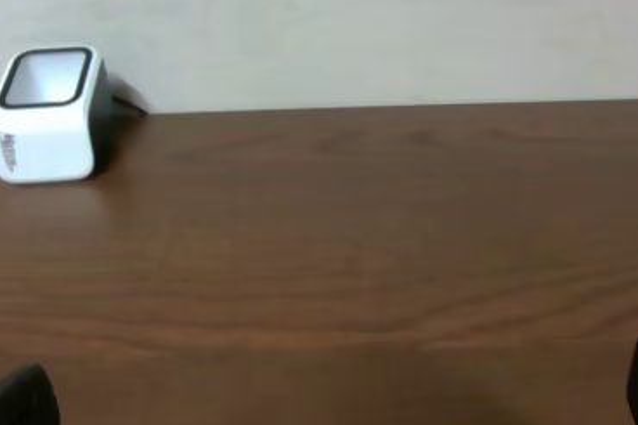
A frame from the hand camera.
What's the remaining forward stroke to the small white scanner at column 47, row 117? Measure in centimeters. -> The small white scanner at column 47, row 117 is 37.5 centimeters ahead.
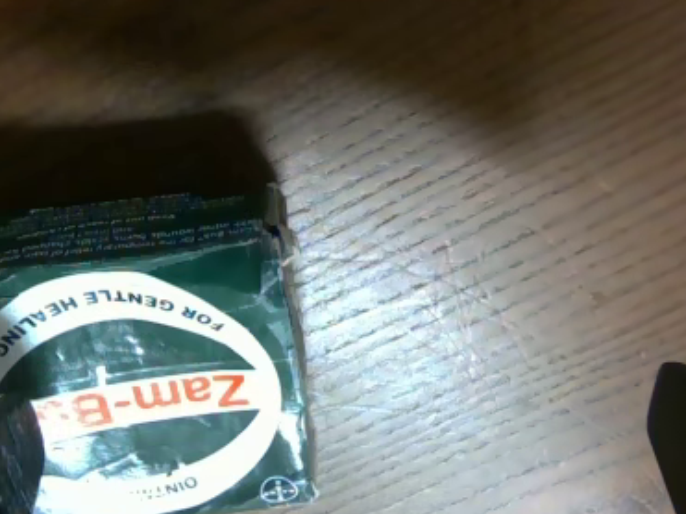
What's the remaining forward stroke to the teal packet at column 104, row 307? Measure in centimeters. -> The teal packet at column 104, row 307 is 1.1 centimeters ahead.
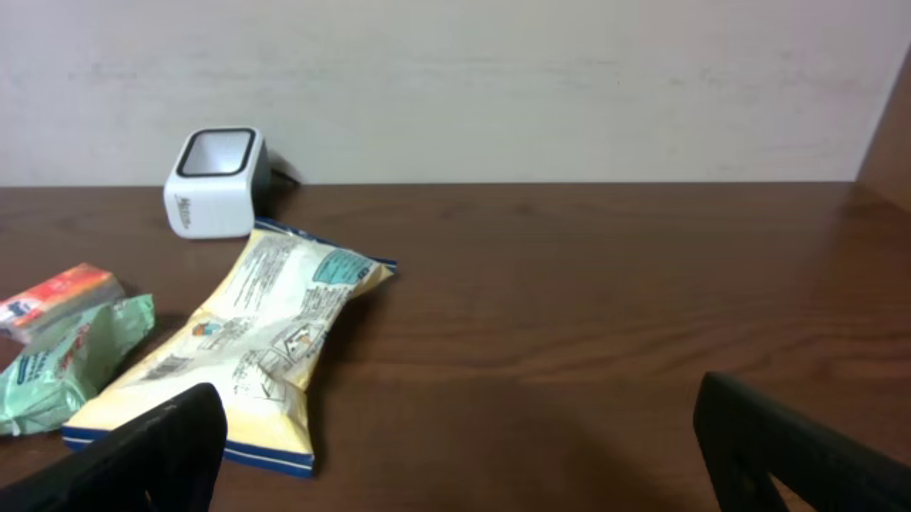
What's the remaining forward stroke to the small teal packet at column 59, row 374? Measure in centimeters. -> The small teal packet at column 59, row 374 is 14.6 centimeters ahead.
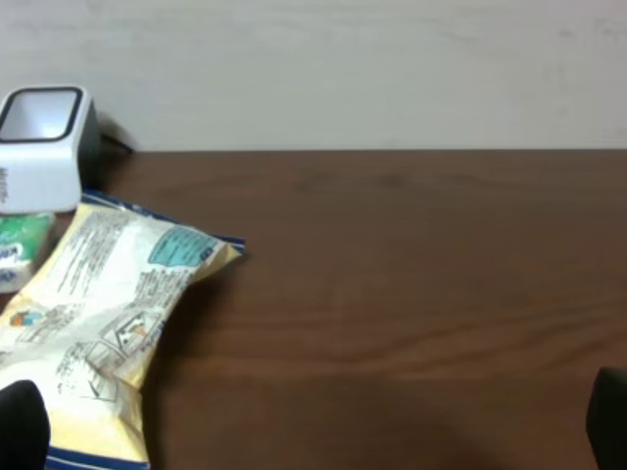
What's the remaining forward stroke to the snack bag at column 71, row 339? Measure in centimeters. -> The snack bag at column 71, row 339 is 16.4 centimeters ahead.
